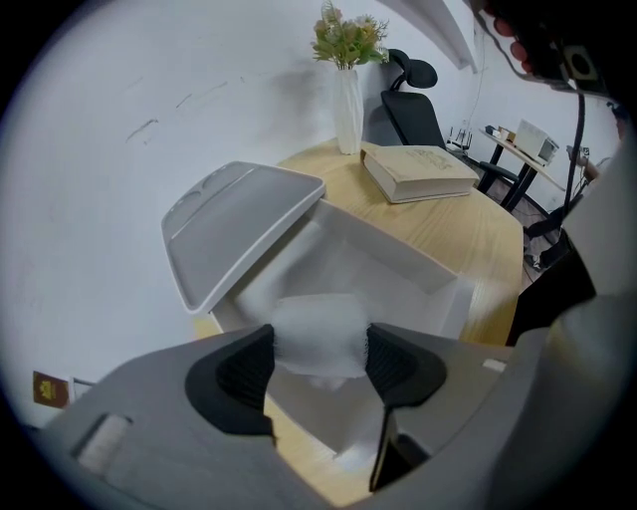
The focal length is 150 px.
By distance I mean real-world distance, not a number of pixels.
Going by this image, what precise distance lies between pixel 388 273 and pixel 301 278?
11.3 cm

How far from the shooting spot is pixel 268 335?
7.9 cm

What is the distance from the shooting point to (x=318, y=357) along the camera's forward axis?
0.270ft

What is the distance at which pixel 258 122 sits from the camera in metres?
0.299

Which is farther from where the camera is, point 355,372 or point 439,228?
point 439,228

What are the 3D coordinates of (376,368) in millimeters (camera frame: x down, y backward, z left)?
(67, -72, -33)

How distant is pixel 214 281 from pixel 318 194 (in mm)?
144

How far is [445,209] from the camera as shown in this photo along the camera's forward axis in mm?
236

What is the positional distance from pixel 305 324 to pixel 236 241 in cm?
10.9

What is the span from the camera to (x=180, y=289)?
120mm

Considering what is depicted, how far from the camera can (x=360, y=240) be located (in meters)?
0.184

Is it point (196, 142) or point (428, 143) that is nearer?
point (196, 142)

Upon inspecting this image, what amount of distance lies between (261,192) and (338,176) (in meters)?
0.212

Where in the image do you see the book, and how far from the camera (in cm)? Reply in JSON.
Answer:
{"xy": [418, 171], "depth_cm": 22.7}

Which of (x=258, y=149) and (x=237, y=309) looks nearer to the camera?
(x=237, y=309)

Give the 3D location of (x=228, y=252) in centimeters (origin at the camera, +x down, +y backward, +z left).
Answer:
(0.0, -13.6, 9.0)

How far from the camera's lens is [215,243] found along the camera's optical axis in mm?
146

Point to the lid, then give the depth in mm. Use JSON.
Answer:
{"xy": [239, 224], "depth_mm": 155}

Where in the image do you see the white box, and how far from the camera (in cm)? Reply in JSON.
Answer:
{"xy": [403, 261], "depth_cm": 15.3}

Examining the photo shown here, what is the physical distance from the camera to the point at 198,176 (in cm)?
28.8
